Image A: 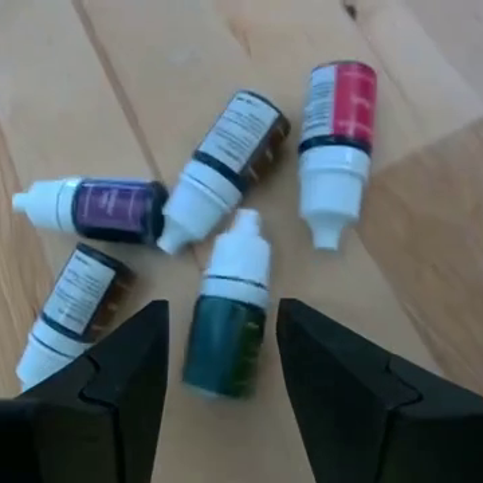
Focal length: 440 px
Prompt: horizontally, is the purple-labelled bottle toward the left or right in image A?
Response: Left

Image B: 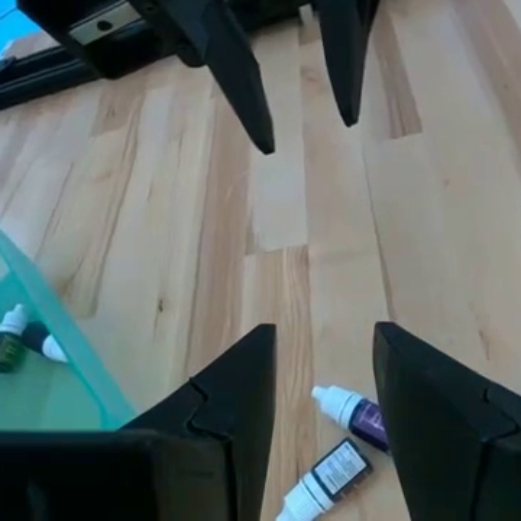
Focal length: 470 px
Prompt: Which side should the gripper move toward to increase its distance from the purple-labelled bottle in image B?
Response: Left

